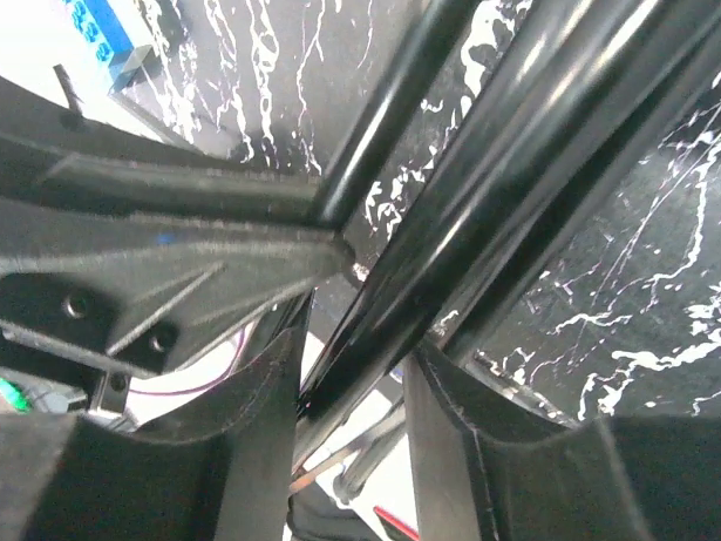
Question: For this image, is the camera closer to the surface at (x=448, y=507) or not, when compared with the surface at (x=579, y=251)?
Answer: yes

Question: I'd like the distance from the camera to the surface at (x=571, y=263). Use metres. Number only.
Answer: 0.225

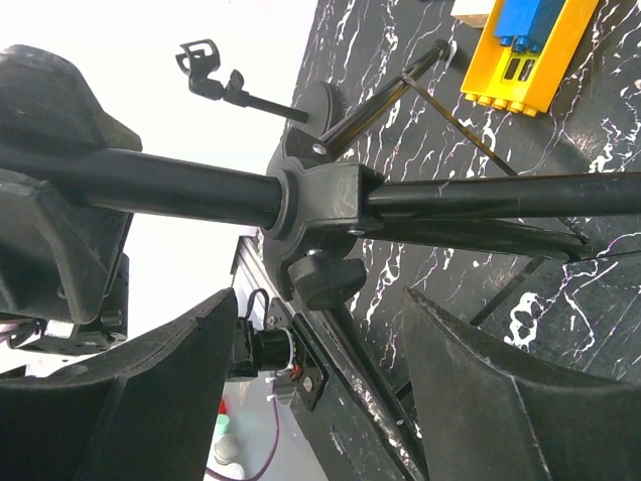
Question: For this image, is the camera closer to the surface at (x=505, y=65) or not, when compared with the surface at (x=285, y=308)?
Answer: yes

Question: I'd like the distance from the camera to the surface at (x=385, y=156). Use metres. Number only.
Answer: 0.465

